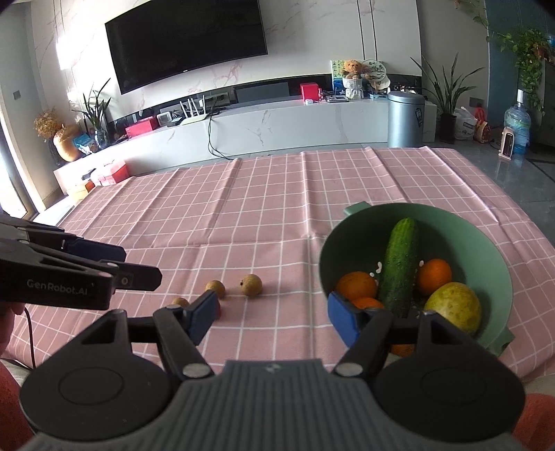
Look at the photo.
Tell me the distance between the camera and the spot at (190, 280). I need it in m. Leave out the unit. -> 0.34
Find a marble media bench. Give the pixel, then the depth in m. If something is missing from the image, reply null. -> (278, 125), 1.67 m
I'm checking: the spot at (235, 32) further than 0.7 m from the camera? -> yes
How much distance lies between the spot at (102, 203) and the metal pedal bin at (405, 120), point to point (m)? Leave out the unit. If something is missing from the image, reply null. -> 1.60
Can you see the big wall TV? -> yes
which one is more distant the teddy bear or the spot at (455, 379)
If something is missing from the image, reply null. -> teddy bear
